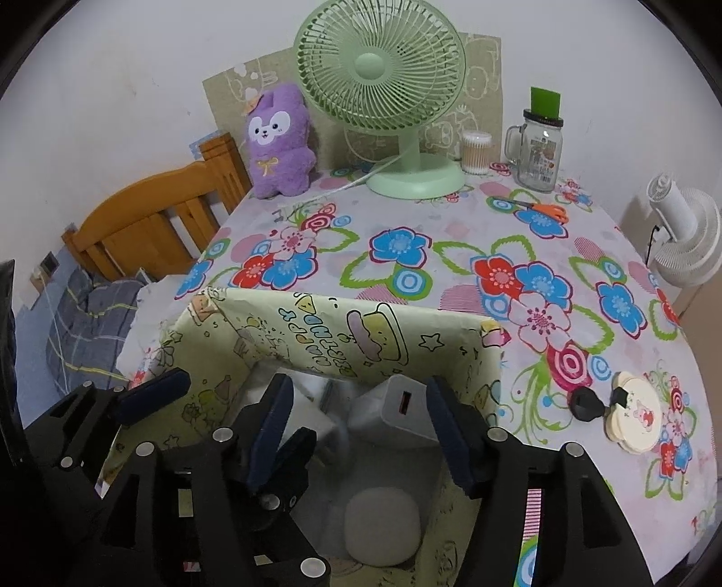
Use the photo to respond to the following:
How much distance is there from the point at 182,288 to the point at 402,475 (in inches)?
14.86

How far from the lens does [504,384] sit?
7.78 inches

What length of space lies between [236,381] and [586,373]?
309 millimetres

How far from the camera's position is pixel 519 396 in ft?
0.618

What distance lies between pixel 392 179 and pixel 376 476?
40.9 cm

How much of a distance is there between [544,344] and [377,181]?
0.355 m

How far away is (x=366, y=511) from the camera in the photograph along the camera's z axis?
0.134 metres

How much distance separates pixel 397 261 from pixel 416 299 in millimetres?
61

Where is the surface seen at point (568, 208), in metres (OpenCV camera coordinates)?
(0.350, -0.168, 0.343)

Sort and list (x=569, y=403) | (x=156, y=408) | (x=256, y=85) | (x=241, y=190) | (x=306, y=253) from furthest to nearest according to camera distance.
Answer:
(x=241, y=190) > (x=256, y=85) > (x=306, y=253) > (x=569, y=403) > (x=156, y=408)

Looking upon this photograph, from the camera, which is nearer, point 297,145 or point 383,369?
point 383,369

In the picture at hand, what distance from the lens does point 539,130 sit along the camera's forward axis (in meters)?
0.306

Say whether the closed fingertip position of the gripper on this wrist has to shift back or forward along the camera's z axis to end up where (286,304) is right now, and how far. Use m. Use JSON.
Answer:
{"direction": "forward", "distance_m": 0.032}

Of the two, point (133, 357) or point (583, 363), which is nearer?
point (583, 363)

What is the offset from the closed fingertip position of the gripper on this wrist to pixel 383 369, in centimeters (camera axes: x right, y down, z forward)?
(1.5, 0.2, 4.6)

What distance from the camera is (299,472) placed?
0.313 ft

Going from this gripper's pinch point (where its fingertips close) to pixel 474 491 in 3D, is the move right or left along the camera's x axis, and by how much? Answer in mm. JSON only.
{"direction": "right", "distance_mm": 31}

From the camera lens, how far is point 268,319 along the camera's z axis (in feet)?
0.576

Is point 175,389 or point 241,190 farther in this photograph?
point 241,190

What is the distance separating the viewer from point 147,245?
0.669m

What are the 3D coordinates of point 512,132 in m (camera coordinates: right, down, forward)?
(0.279, -0.321, 0.371)

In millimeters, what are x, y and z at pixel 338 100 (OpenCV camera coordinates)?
(-26, -264, 280)

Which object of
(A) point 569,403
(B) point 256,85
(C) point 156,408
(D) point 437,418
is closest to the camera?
(D) point 437,418

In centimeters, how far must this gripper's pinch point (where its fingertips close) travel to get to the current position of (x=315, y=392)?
7.5

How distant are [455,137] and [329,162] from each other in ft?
0.886

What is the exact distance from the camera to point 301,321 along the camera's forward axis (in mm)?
165

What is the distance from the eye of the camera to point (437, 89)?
24.2cm
